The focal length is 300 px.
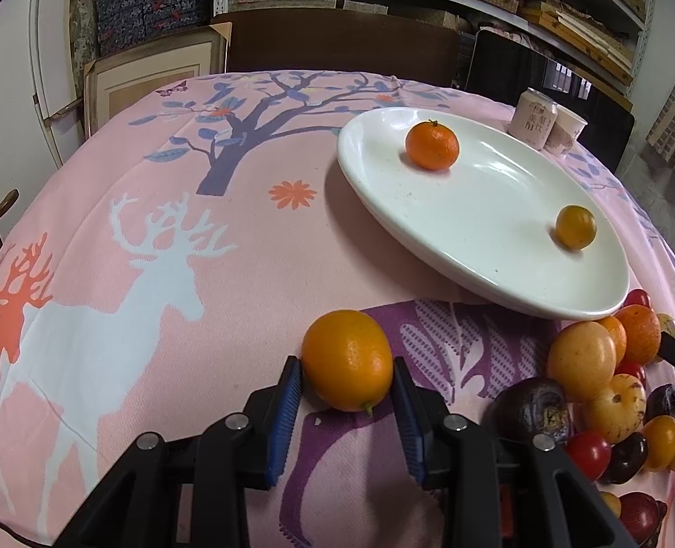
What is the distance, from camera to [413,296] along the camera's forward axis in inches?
6.26

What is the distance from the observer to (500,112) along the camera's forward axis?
0.46 metres

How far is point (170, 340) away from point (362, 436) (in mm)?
99

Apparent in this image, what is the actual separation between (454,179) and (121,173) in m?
0.29

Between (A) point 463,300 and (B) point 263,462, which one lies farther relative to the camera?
(A) point 463,300

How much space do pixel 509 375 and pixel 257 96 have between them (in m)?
0.40

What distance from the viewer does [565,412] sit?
100 mm

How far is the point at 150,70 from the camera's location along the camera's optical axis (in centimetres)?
75.9

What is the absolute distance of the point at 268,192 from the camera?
0.670ft

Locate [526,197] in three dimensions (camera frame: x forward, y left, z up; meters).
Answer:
(0.238, -0.179, 0.076)

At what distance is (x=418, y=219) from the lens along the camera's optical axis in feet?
0.62

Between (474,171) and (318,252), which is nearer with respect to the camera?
(318,252)

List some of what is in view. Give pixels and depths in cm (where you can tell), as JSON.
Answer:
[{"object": "stemmed tangerine", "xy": [432, 145], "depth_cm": 21.4}, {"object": "smaller yellow-orange fruit", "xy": [575, 226], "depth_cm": 17.9}, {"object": "white oval ceramic plate", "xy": [446, 243]}, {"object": "round orange citrus fruit", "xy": [346, 360], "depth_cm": 10.0}, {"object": "counter", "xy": [103, 243], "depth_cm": 15.2}]

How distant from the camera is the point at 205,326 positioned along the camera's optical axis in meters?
0.13

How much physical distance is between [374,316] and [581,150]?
600mm

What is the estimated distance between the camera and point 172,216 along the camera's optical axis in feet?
0.59

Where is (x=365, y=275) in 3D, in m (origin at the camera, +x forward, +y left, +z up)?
(0.165, -0.015, -0.001)

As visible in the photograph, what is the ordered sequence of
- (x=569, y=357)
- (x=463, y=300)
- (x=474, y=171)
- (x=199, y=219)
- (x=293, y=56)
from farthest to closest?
(x=293, y=56) > (x=474, y=171) > (x=199, y=219) > (x=463, y=300) > (x=569, y=357)
